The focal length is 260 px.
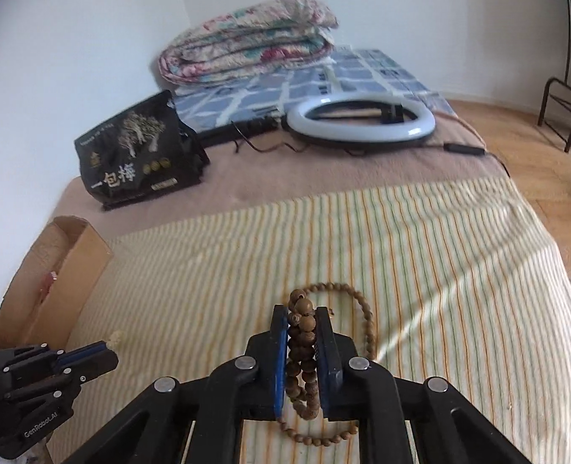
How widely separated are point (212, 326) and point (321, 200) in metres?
0.175

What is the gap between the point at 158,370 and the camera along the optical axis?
0.619ft

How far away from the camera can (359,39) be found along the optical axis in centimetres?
111.4

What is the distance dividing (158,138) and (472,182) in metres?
0.436

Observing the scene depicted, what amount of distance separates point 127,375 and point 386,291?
0.823 feet

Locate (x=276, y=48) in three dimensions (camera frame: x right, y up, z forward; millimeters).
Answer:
(-43, 730, 848)

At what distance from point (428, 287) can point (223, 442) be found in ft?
0.651

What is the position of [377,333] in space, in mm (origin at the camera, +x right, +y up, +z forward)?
(69, -76, 177)

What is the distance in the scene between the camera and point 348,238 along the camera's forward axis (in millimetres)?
243

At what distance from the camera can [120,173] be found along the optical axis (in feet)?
1.212

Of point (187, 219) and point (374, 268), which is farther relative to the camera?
point (187, 219)

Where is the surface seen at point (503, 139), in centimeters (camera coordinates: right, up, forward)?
(105.1, 47.3, 87.8)

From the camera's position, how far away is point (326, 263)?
8.97 inches

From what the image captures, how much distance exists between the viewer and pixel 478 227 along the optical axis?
0.708ft

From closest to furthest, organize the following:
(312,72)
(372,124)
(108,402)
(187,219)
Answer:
(108,402) → (187,219) → (372,124) → (312,72)

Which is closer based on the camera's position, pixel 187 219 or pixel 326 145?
pixel 187 219

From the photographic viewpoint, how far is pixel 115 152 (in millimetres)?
353

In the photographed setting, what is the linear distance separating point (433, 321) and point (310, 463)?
0.140 meters

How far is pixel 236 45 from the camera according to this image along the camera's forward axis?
33.18 inches

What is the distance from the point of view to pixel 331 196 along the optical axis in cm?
28.9

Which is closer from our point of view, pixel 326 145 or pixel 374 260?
pixel 374 260

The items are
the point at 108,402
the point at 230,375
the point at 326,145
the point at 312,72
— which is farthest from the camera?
the point at 312,72

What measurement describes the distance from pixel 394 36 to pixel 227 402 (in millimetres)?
1636
